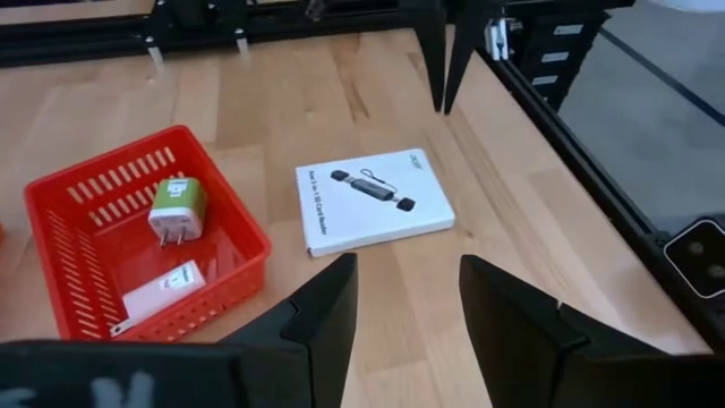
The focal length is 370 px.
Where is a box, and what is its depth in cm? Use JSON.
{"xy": [368, 202], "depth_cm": 29.9}
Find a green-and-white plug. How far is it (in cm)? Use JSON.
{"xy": [177, 210], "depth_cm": 26.7}
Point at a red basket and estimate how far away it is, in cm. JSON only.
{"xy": [148, 239], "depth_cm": 28.9}
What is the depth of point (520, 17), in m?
0.546
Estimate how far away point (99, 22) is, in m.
0.489
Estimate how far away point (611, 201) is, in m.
0.318
